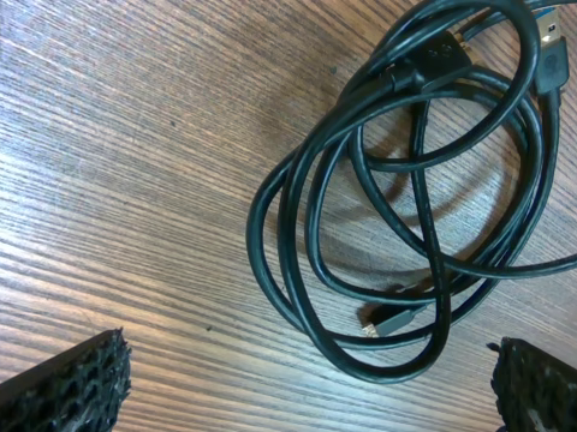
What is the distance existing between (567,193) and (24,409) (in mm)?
228

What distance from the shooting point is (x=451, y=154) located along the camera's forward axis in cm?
14.9

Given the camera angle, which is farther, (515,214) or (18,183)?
(515,214)

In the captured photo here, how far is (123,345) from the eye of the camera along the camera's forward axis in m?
0.097

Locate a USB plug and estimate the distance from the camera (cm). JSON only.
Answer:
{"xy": [549, 60], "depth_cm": 14.5}

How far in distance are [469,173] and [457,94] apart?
4.4 cm

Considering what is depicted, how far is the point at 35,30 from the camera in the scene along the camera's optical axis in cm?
12.0

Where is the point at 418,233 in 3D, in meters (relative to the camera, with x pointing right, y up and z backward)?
(0.062, -0.008, -0.182)

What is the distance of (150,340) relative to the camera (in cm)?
18.0

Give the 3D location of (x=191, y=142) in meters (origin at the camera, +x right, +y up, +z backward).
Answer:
(-0.035, 0.027, -0.144)

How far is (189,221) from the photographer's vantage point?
157 mm

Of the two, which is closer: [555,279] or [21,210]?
[21,210]

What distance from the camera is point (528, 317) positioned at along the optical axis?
22.8 centimetres

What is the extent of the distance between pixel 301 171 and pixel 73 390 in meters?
0.077

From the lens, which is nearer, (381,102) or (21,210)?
(381,102)

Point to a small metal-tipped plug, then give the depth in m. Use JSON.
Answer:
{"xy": [393, 322], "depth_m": 0.195}

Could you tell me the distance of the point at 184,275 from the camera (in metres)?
0.168

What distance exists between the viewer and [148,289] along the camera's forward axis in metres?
0.168

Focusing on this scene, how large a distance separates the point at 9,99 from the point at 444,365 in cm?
24.7
